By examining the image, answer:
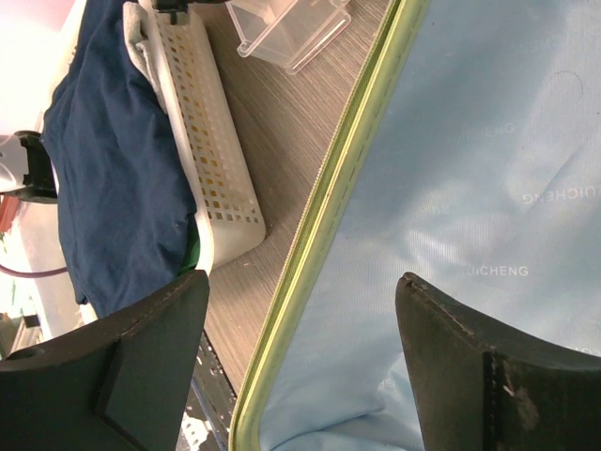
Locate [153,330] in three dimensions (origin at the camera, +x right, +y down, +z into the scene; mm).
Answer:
(-36, 26, 100)

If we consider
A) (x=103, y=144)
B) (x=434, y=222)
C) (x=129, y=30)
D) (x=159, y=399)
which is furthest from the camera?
(x=103, y=144)

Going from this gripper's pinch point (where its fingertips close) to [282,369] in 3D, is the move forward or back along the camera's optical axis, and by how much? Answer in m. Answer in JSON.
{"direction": "forward", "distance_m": 0.113}

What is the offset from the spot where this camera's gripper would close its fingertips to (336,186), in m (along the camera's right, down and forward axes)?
(0.020, -0.040, 0.063)

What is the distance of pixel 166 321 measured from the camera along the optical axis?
0.11 m

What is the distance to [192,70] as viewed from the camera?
40.4 centimetres

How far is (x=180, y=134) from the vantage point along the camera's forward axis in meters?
0.33

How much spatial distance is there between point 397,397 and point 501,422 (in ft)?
0.91

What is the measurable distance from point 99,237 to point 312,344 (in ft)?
0.75

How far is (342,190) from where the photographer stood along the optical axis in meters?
0.22

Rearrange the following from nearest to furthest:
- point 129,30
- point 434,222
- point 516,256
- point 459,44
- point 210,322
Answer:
point 459,44
point 516,256
point 434,222
point 129,30
point 210,322

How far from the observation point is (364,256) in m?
0.27

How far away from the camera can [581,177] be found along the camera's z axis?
229 millimetres

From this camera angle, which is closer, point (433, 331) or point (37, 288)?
point (433, 331)

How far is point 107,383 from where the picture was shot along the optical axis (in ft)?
0.25

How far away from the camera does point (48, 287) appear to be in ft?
2.80

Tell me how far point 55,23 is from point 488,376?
893 millimetres

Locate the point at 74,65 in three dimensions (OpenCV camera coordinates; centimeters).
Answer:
(-23.8, -16.9, 43.0)

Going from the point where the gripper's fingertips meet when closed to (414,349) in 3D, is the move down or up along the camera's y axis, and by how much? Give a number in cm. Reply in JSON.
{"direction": "down", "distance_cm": 1.8}

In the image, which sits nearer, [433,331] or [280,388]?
[433,331]

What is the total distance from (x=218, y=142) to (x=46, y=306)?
710 mm

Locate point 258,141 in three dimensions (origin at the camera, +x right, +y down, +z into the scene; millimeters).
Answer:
(-42, -86, 418)

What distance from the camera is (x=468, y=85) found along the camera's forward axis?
25.6 centimetres

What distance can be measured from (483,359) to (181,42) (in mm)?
409

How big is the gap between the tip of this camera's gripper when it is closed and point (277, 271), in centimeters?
26.1

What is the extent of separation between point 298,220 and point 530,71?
0.22 meters
